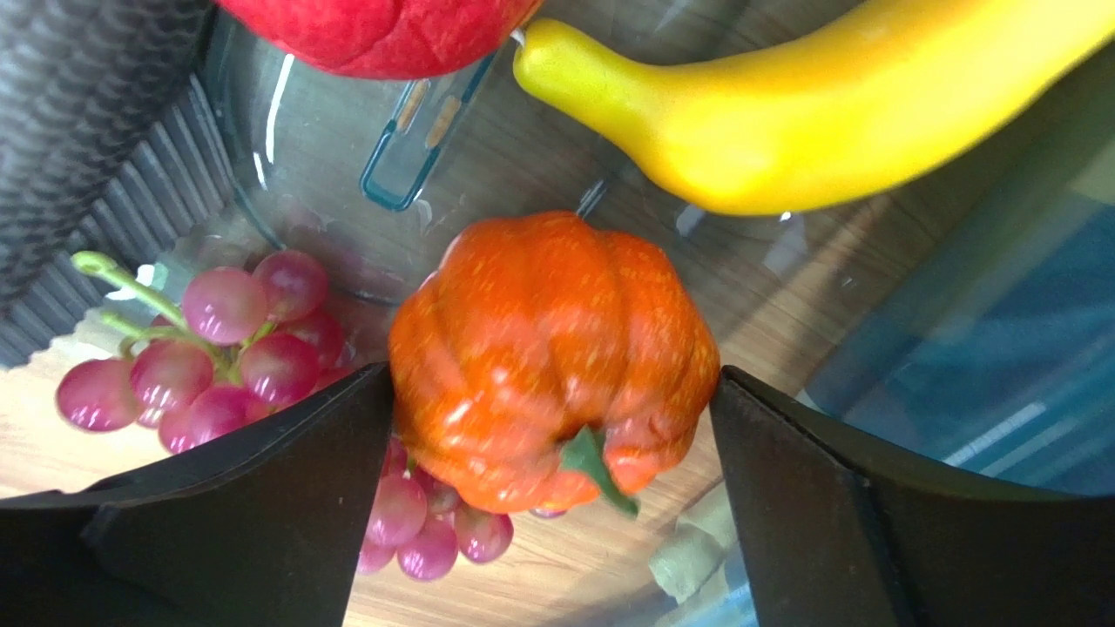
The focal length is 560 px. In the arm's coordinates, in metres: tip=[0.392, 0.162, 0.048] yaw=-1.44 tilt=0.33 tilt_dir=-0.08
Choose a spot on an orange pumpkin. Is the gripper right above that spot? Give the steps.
Orange pumpkin: at (555, 355)
Where the gripper would land: (548, 376)
Error right in the image ≈ 0.000 m
Error up in the image ≈ 0.026 m
Image right, in the arm's axes = (cos(yaw), sin(yaw)) = (cos(-1.44), sin(-1.44)) = (0.130, -0.991)
Image up, in the arm's axes = (-sin(yaw), cos(yaw)) = (0.991, 0.130)
Move = error right · image right + error up · image up = 0.000 · (0.130, -0.991) + 0.026 · (0.991, 0.130) = (0.026, 0.003) m
Goal = tip + move = (0.392, 0.162) + (0.026, 0.003) = (0.418, 0.165) m
Length of the move = √(0.026² + 0.003²) = 0.026 m
Lined up (within 0.02 m)? 0.026 ≥ 0.02, so no
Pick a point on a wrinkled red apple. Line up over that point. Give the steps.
Wrinkled red apple: at (388, 40)
Where the gripper would land: (548, 376)
Error right in the image ≈ -0.024 m
Error up in the image ≈ 0.085 m
Image right, in the arm's axes = (cos(yaw), sin(yaw)) = (cos(-1.44), sin(-1.44)) = (0.130, -0.991)
Image up, in the arm's axes = (-sin(yaw), cos(yaw)) = (0.991, 0.130)
Move = error right · image right + error up · image up = -0.024 · (0.130, -0.991) + 0.085 · (0.991, 0.130) = (0.081, 0.035) m
Goal = tip + move = (0.392, 0.162) + (0.081, 0.035) = (0.473, 0.197) m
Length of the move = √(0.081² + 0.035²) = 0.088 m
Lined up to begin with (within 0.02 m)? 0.088 ≥ 0.02, so no
